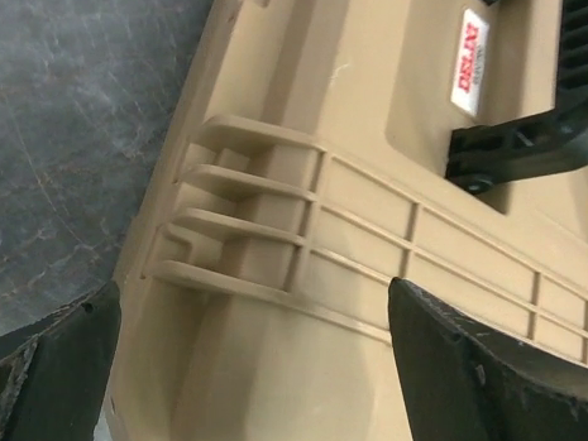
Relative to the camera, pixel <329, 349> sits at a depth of 16.8 centimetres.
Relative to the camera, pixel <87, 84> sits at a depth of 34.7 centimetres.
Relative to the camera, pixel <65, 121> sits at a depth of 33.4 centimetres.
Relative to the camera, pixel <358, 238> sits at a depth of 18.1 centimetres.
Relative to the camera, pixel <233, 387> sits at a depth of 14.9 centimetres.
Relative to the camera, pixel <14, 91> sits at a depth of 31.8 centimetres.
